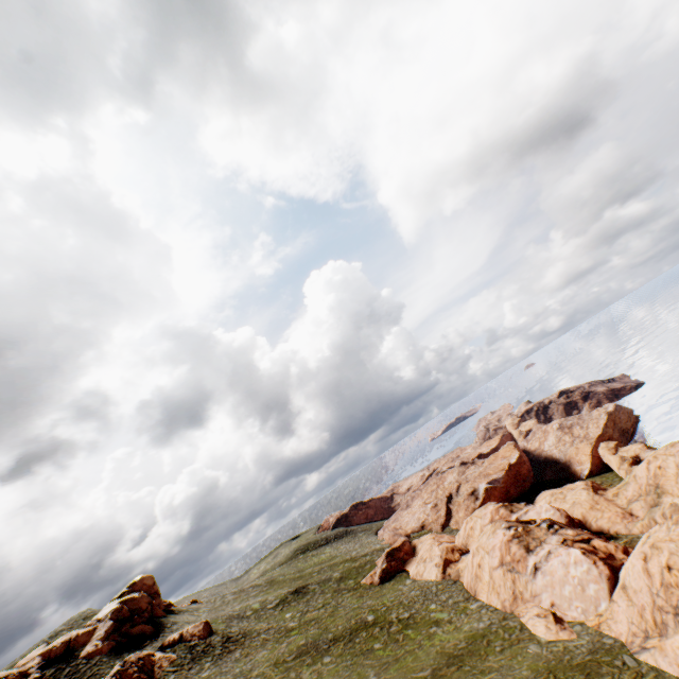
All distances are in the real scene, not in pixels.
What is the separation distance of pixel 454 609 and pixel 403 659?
30.4 ft

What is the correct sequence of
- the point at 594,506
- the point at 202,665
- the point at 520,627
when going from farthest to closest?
the point at 594,506, the point at 202,665, the point at 520,627

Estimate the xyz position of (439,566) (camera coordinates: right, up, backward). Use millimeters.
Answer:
(13418, -30315, -45438)

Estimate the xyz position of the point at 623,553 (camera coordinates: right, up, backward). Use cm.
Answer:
(2454, -1849, -2936)

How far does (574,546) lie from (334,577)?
1598 inches

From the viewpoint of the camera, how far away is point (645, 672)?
63.8ft

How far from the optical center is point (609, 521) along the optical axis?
42219 millimetres

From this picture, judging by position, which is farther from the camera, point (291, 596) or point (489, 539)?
point (291, 596)

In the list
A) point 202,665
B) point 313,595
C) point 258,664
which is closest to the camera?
point 258,664

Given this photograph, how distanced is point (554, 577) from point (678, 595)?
952cm

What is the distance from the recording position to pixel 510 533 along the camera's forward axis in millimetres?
35188

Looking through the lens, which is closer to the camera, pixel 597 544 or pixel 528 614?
pixel 528 614

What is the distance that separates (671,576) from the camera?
22.2 metres

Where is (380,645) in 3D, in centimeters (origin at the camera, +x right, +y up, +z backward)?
(385, -2884, -3198)

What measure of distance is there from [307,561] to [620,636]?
6500 cm

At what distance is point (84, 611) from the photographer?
1893 inches

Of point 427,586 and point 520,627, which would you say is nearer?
point 520,627

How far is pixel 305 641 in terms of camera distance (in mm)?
37031

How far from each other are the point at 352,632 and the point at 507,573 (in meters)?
17.3

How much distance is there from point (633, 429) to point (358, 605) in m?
73.7

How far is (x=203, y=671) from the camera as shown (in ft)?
121

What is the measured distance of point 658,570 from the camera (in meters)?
23.0

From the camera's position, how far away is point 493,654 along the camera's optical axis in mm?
25234
